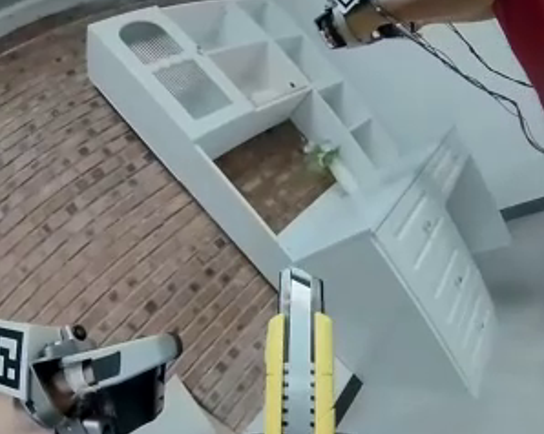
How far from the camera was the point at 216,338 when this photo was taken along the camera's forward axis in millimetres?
1000

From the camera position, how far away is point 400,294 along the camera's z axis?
0.668 meters

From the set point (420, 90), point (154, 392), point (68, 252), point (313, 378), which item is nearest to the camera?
point (313, 378)

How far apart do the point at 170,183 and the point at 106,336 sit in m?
0.644

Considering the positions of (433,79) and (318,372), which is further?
(433,79)

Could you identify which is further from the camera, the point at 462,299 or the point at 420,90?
the point at 420,90

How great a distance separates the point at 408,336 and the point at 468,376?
0.274 metres

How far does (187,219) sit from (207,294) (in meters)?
0.315

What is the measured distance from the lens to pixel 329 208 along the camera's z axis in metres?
1.244

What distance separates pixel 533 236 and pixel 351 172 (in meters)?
1.088

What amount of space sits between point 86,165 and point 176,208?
398 millimetres

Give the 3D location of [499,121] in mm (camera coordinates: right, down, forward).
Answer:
(1190, -610, 1261)

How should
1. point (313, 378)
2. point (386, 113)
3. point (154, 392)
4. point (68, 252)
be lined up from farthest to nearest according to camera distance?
1. point (386, 113)
2. point (68, 252)
3. point (154, 392)
4. point (313, 378)

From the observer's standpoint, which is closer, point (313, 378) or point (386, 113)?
point (313, 378)

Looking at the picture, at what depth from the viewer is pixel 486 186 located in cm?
120.3

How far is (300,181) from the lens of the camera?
1.472m

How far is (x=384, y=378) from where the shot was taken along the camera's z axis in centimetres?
98.0

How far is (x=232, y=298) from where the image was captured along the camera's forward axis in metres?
1.097

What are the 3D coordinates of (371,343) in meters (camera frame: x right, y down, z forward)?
(0.369, 0.456, 0.895)

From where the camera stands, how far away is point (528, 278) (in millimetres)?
956

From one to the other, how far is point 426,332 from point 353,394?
2.236 feet

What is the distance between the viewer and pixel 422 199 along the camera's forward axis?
791 mm

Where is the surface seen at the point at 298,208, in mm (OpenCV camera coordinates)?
(131, -43, 1405)
